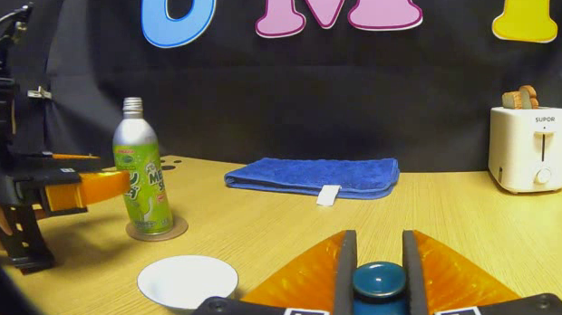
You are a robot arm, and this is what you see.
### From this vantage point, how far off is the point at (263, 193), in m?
0.608 m

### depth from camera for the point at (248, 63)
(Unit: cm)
70.2 cm

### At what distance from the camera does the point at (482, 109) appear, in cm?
51.8 cm

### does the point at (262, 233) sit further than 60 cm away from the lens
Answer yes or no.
no

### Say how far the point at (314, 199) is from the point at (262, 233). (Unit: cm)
17.2 cm

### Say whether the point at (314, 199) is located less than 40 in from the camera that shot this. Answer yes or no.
yes

